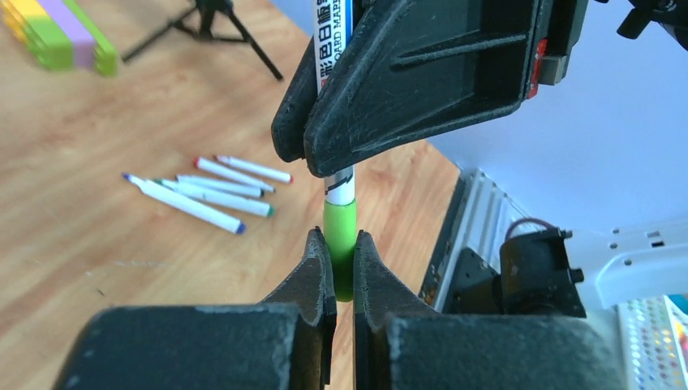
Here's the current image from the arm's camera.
- So is the spot at (556, 37) further from the camera than 90 mm, would you say? Reply YES or NO.
- YES.
- How much distance separates the camera from the green pen cap located at (340, 234)?
- 116 mm.
- What distance is the spot at (461, 273) from the camera at?
- 463 mm.
- So how far away from us is the spot at (106, 192) in this picture?
- 287 mm.
